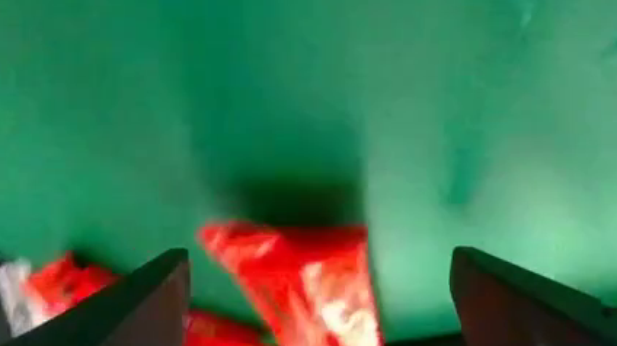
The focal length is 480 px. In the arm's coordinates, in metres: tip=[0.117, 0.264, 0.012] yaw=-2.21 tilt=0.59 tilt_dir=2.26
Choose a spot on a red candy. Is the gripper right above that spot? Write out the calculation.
Red candy: at (297, 281)
Spot straight below the gripper: (328, 267)
Offset right in the image ≈ -0.007 m
Offset up in the image ≈ 0.004 m
Image right, in the arm's axes = (cos(yaw), sin(yaw)) = (cos(-2.21), sin(-2.21)) = (-0.597, -0.803)
Image up, in the arm's axes = (-sin(yaw), cos(yaw)) = (0.803, -0.597)
Move = offset right × image right + offset up × image up = -0.007 × (-0.597, -0.803) + 0.004 × (0.803, -0.597) = (0.007, 0.003) m
New position = tip + move = (0.117, 0.264) + (0.007, 0.003) = (0.124, 0.267) m
Distance to move = √(0.007² + 0.003²) = 0.008 m
Lined up (within 0.02 m)? 0.008 < 0.02, so yes
